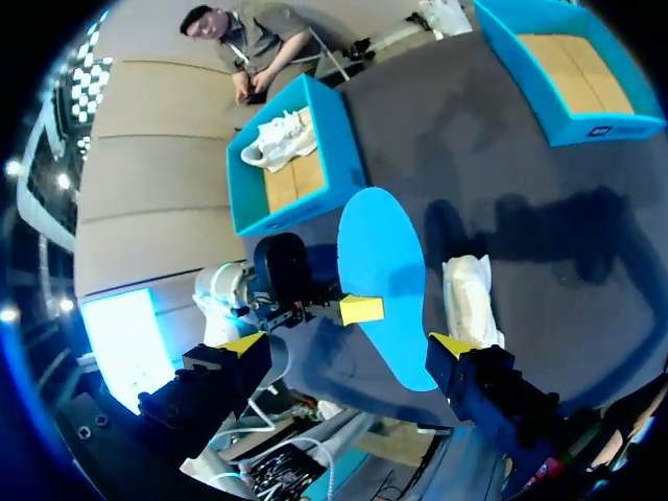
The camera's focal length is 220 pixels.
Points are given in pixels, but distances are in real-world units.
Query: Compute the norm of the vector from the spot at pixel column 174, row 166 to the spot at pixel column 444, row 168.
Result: approximately 2262 millimeters
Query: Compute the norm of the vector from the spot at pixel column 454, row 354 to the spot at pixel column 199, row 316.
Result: approximately 1905 millimeters
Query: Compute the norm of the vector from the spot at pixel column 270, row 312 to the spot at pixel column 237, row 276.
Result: approximately 110 millimeters
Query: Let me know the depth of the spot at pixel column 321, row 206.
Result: approximately 471 millimeters
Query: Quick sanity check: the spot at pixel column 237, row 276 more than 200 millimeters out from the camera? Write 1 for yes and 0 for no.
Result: 1
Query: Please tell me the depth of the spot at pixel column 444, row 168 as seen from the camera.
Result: approximately 374 millimeters
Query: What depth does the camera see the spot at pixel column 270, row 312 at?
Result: approximately 218 millimeters
